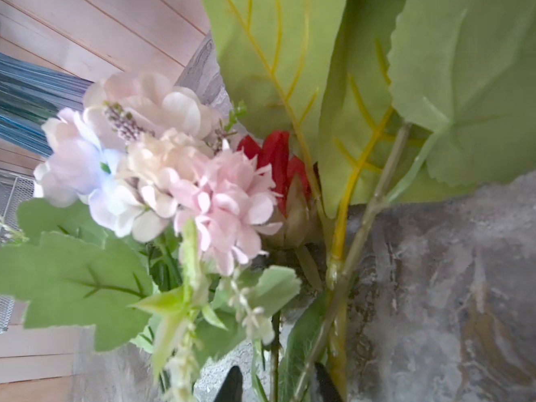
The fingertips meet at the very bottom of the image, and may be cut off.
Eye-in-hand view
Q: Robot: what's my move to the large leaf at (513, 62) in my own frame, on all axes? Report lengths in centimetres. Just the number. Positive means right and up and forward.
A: (6.3, 9.2, 2.8)
